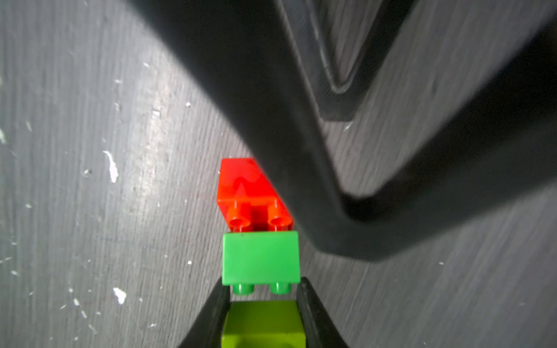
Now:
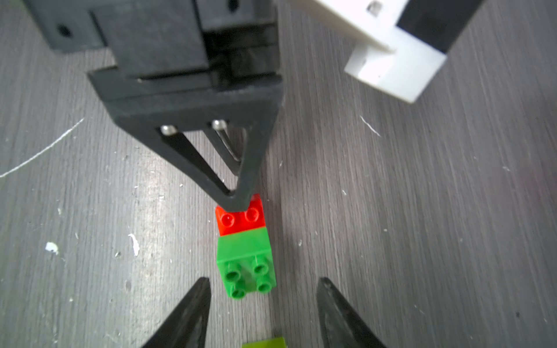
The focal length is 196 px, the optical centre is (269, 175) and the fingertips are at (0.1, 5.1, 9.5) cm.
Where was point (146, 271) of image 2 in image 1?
[125, 205]
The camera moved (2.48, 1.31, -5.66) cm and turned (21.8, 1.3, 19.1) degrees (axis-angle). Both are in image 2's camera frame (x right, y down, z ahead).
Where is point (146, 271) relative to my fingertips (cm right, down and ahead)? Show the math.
In image 1: (125, 205)
Lens distortion: small
With the camera's turn undone = (125, 205) rotated by (-21.8, -1.3, -19.1) degrees = (123, 352)
Disparity in y = 352 - 271 = 81 px
Pixels from centre = 352 - 175 = 177 px
Depth = (focal length × move down - pixels from centre × move ahead) / disparity = (196 × 1.31 - 177 × (-5.66)) / 81 = (256.76 - (-1001.82)) / 81 = 1258.58 / 81 = 15.5 cm
Right of the camera ≈ -9.7 cm
Down from the camera ≈ 7.1 cm
From the fingertips = (right, down, depth) - fingertips = (-9.7, 7.1, 15.5) - (0.1, 5.1, 9.5) = (-9.8, 2.0, 6.0) cm
Would closing now pinch that exact spot? no
